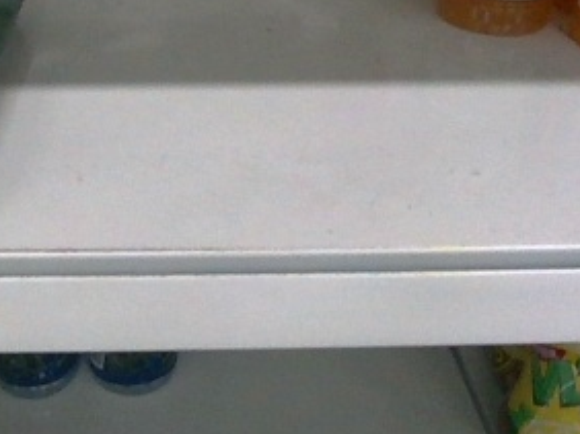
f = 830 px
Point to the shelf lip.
(x=190, y=309)

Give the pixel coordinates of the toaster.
Can't see any toaster.

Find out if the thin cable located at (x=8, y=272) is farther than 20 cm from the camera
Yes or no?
Not found.

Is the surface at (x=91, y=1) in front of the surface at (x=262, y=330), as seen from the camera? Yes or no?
No.

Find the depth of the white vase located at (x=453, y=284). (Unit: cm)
Not visible.

